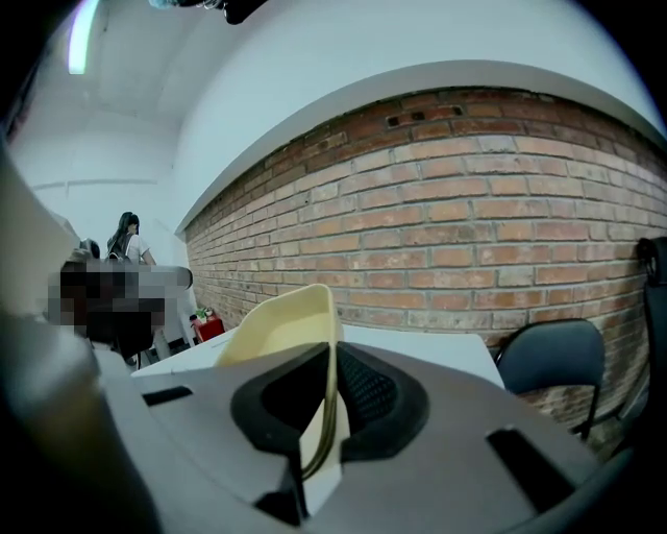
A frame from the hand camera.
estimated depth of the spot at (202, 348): 38 centimeters
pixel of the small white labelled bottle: no small white labelled bottle in view
